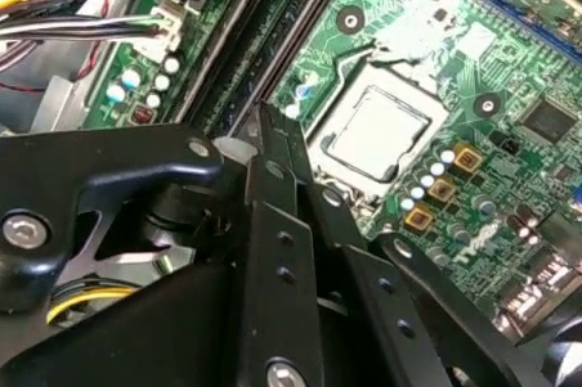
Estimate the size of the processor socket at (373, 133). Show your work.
Physical span ~ 5.5 cm
Opposite edges: (338, 180), (411, 83)
Apparent span = sqrt((411 - 338)**2 + (180 - 83)**2) = 121 px
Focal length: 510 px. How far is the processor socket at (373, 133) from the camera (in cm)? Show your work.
Depth = focal length * physical span / apparent span = 510 * 5.5 / 121 = 23.2 cm
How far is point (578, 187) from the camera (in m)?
0.25
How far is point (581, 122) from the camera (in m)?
0.23
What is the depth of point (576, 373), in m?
0.21
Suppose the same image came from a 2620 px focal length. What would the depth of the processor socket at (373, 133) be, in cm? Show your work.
Depth = focal length * physical span / apparent span = 2620 * 5.5 / 121 = 119.1 cm
